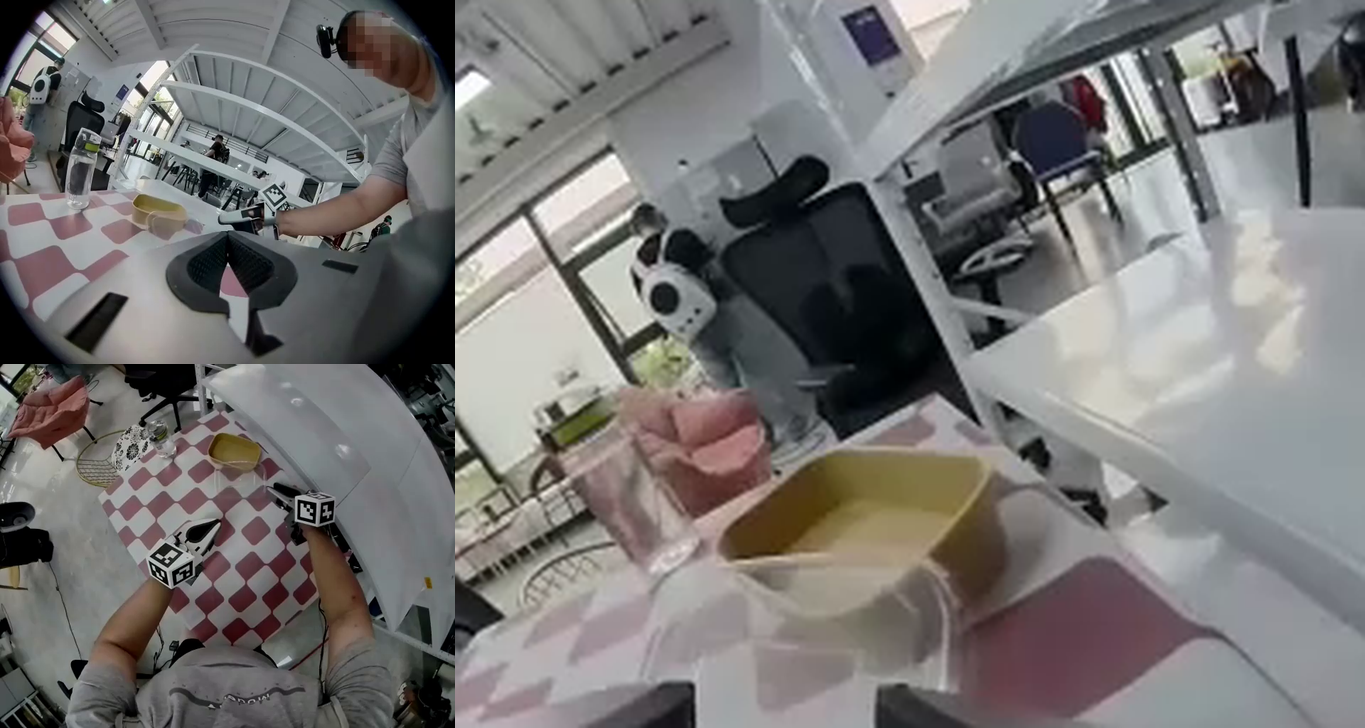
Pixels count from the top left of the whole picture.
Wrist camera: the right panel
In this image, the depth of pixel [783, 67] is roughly 360 cm.
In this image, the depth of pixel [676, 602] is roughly 33 cm.
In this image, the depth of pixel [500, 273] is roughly 339 cm.
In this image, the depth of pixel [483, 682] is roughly 31 cm.
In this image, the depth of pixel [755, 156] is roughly 337 cm.
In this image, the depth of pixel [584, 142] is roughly 341 cm.
